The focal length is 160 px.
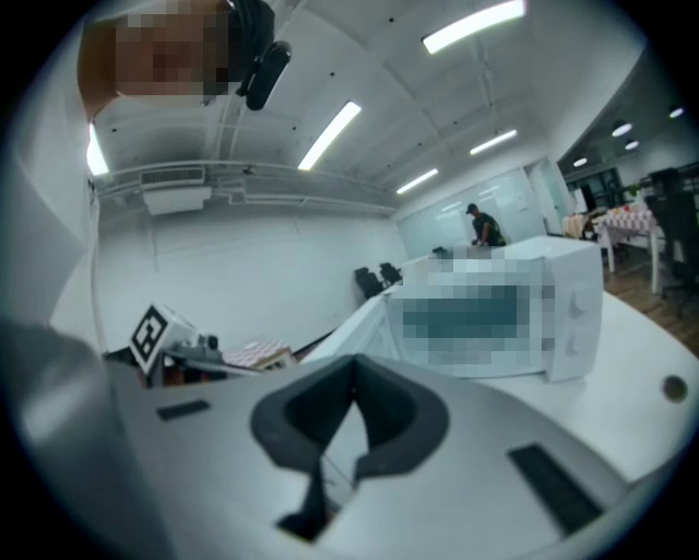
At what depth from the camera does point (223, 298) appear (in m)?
2.218

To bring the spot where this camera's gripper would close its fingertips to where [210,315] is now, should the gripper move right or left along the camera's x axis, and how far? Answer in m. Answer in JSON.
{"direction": "left", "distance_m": 2.189}

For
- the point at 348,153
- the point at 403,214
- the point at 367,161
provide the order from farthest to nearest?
the point at 403,214 > the point at 367,161 > the point at 348,153

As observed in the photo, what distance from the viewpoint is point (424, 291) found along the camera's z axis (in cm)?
34.0

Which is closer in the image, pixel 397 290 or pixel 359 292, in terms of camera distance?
pixel 397 290

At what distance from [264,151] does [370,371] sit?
374.5cm

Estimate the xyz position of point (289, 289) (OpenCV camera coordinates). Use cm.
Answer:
(-119.1, 27.3, 298.5)

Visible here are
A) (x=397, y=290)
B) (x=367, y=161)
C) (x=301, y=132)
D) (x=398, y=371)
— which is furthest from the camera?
(x=367, y=161)

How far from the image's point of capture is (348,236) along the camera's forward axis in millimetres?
4309

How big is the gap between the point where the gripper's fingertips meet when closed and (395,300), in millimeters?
299

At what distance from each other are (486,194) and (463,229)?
123.1cm

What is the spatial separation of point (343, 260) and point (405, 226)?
118.42 inches

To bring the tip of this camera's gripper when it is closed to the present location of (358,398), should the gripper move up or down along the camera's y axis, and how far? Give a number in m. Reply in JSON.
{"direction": "down", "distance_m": 0.027}

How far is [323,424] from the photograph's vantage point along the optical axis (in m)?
0.071

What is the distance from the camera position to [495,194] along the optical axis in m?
3.436

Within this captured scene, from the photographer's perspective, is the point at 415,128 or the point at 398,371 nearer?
the point at 398,371

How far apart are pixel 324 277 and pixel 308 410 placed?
3516 mm

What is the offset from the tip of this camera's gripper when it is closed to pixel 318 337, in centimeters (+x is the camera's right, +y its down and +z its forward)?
(-67.5, 118.1, 297.8)

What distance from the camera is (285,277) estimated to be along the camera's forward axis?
2.987 m

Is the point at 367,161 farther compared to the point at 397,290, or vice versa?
the point at 367,161

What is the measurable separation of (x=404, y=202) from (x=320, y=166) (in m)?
3.267

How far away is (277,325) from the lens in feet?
8.769

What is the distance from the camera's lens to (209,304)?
2.052m

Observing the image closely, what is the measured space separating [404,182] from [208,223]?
5.436m

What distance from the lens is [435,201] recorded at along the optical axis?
473.3cm

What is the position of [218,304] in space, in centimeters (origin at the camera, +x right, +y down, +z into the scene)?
(-211.3, 47.0, 215.1)

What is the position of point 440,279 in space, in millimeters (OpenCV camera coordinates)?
(181, 10, 316)
